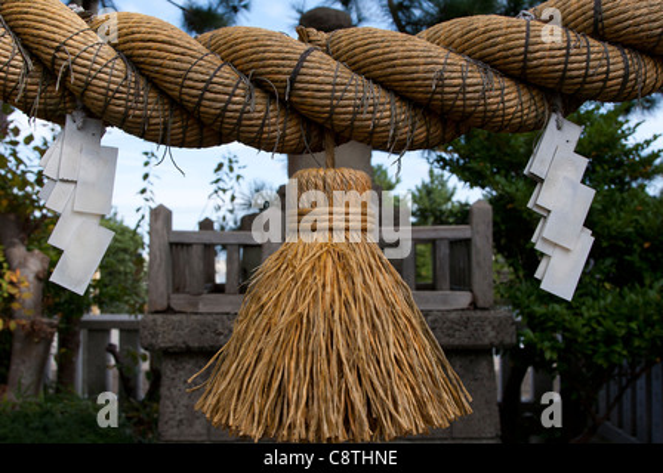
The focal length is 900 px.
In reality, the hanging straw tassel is 0.56 m wide.
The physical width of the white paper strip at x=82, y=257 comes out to 0.08 m.
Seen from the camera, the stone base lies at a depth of 3.57 m.
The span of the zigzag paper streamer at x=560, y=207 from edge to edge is 0.14 m.
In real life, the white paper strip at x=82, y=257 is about 0.15 m long.
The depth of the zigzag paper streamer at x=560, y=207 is 2.00 m.
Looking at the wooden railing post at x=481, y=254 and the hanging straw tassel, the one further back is the wooden railing post.
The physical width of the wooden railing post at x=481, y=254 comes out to 0.09 m.
